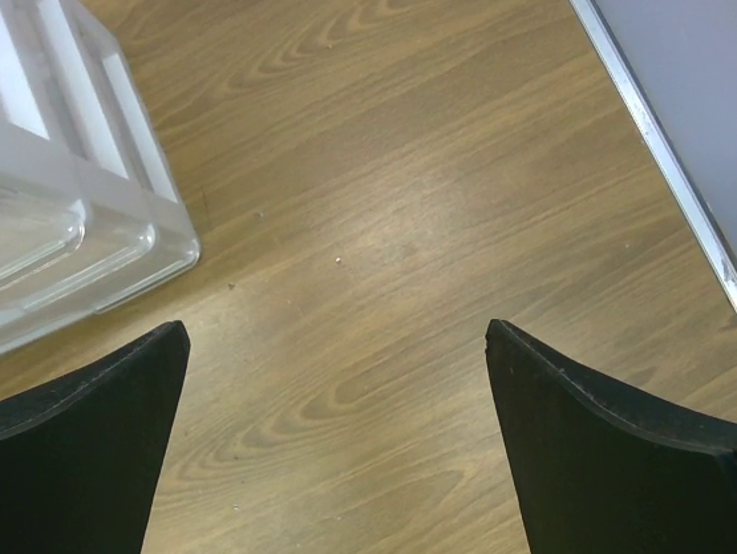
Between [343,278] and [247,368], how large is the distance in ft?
0.27

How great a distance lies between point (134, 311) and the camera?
0.33m

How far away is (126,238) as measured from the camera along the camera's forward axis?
248 millimetres

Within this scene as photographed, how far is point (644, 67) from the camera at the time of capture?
358mm

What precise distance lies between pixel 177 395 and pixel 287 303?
190 millimetres

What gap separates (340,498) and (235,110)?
25.8 cm

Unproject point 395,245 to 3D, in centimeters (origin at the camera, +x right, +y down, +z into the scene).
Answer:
(1.7, -2.0, 33.3)

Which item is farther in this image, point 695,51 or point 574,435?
point 695,51

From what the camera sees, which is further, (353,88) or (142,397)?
(353,88)

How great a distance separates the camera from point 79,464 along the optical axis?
0.302ft

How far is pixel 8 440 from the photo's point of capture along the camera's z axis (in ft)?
0.24

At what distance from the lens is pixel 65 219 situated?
204 millimetres

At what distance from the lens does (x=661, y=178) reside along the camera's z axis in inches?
13.12

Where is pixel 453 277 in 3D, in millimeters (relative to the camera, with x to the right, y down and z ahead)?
(54, 0, 332)

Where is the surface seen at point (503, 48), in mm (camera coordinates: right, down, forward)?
(89, -149, 338)

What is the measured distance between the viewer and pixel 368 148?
0.34 metres

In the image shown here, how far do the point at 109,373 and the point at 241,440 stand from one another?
241 mm

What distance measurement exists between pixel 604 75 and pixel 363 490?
30.7 centimetres

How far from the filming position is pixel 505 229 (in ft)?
1.09

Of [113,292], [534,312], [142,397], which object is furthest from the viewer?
[534,312]

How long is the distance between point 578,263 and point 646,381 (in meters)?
0.08

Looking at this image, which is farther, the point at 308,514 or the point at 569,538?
the point at 308,514

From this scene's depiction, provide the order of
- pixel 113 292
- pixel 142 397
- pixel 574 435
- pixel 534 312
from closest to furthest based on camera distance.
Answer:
pixel 574 435 < pixel 142 397 < pixel 113 292 < pixel 534 312
